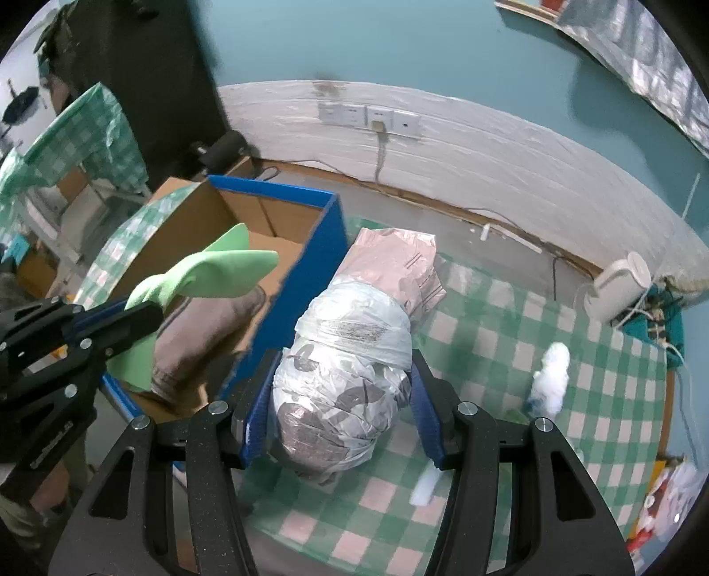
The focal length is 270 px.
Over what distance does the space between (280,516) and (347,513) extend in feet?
0.23

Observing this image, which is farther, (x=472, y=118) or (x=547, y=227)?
(x=547, y=227)

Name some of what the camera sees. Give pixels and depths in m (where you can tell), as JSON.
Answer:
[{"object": "green cloth", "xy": [213, 275], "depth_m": 0.151}, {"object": "green-checked tablecloth", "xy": [510, 355], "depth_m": 0.287}, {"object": "white roll", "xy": [621, 288]}]

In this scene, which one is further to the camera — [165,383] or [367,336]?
[165,383]

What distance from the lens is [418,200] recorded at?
35.88 inches

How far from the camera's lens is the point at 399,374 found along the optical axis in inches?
3.76

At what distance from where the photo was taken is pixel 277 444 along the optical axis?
83 millimetres

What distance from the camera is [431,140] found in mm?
700

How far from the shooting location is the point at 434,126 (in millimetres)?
655

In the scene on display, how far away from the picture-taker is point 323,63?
2.023ft

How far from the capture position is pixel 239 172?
1.02 m

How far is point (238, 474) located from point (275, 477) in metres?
0.05

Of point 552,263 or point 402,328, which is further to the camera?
point 552,263

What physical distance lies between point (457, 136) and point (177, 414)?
0.88 metres

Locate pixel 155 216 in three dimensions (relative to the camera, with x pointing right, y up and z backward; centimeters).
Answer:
(-40.4, 15.1, -47.7)

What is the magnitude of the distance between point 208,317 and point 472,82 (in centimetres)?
75.6

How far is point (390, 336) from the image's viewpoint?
96mm

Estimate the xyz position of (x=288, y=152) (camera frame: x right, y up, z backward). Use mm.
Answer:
(-225, 553, -1017)
